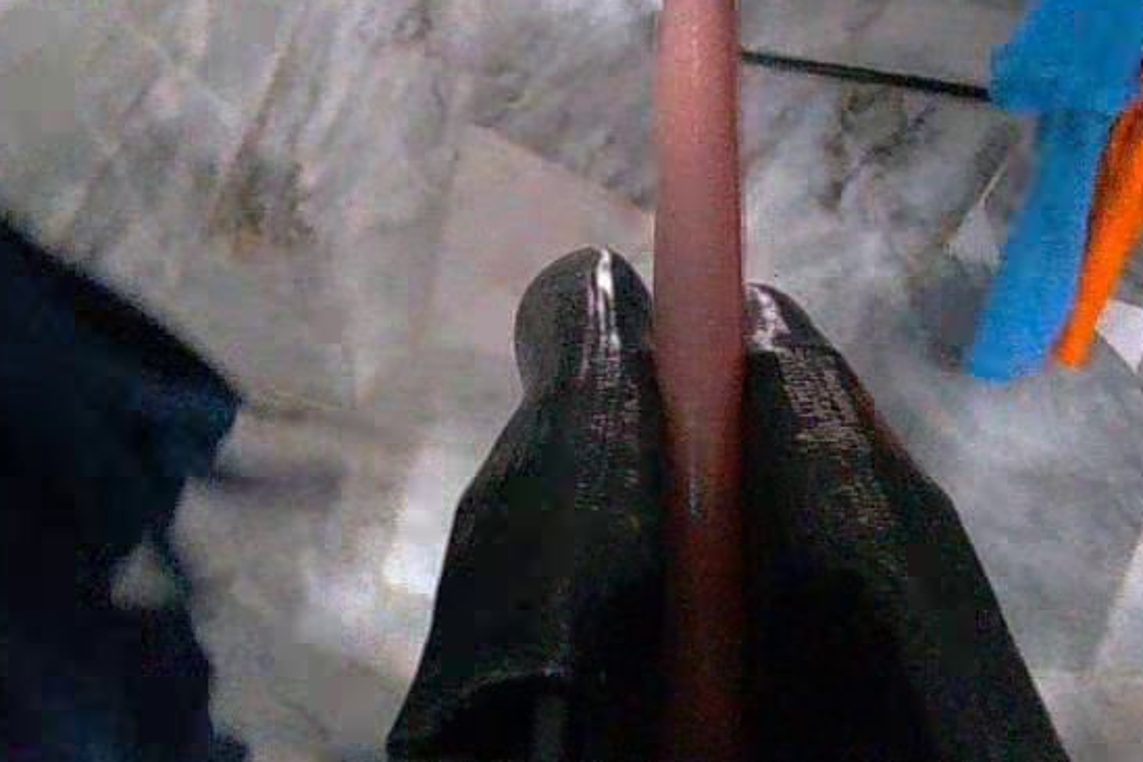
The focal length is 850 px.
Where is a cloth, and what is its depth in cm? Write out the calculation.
Position in the image: (1039, 71)
Edge pixels: (995, 53), (1133, 101)
Apparent size = sqrt((1133 - 995)^2 + (101 - 53)^2) = 146 px
True size ≈ 9.7 cm
Depth = focal length * true size / apparent size = 850 * 9.7 / 146 = 56.5 cm
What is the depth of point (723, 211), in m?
0.081
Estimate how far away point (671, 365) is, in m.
0.074
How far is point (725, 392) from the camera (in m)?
0.072
